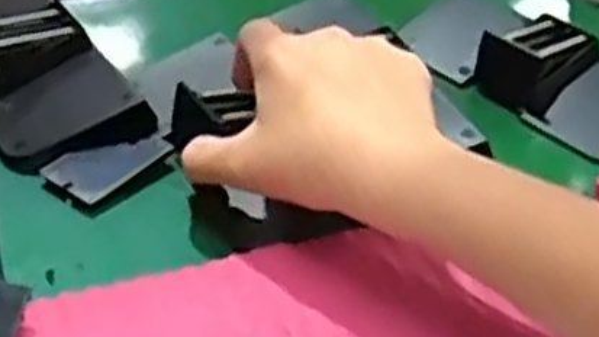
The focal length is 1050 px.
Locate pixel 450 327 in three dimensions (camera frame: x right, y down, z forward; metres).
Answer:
(0.060, 0.064, 0.425)

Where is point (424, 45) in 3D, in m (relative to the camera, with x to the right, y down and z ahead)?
(0.074, -0.073, 0.628)

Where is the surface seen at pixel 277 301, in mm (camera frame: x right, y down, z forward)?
(-9, 54, 433)

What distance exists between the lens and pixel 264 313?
16.82 inches

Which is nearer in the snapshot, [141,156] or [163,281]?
[163,281]

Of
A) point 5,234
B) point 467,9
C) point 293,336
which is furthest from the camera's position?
point 467,9

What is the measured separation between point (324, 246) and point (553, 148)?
0.521ft

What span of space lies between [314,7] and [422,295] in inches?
9.37

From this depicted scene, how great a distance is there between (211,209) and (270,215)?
29mm

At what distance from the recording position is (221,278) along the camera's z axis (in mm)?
441

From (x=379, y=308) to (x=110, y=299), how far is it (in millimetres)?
110

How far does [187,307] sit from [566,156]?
227 mm

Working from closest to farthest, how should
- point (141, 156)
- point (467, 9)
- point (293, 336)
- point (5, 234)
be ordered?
1. point (293, 336)
2. point (5, 234)
3. point (141, 156)
4. point (467, 9)

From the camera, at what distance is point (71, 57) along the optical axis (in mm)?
550

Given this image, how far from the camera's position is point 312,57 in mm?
447

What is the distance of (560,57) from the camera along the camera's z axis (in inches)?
22.44

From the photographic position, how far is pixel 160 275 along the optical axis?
0.442m

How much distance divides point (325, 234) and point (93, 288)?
0.338 feet

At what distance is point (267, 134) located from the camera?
0.443 metres

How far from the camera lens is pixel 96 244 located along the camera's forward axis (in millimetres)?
465

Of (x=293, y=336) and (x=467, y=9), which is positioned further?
(x=467, y=9)

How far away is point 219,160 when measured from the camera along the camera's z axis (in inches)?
17.87

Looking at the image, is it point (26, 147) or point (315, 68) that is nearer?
point (315, 68)
